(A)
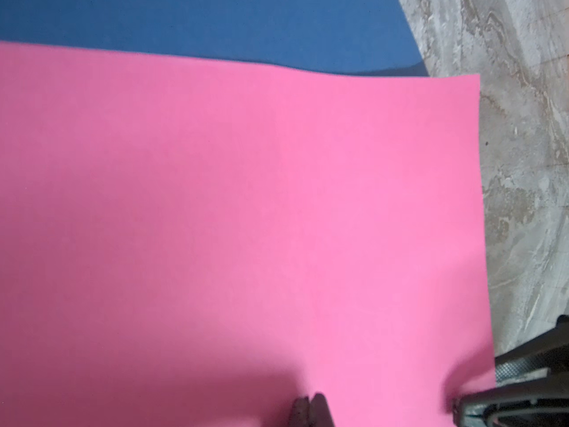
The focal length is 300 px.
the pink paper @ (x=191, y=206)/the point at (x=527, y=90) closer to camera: the pink paper @ (x=191, y=206)
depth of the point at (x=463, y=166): 155 millimeters
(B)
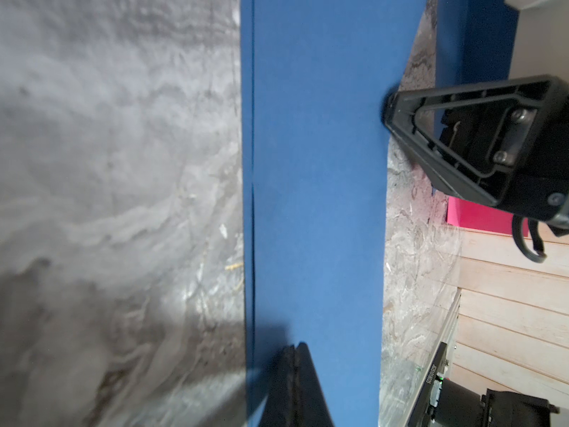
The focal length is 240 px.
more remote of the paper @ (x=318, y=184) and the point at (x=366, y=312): the point at (x=366, y=312)
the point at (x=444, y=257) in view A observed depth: 140 millimeters
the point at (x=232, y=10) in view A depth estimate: 82 millimeters
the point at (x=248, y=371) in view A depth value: 81 millimeters
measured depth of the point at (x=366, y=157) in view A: 110 millimeters
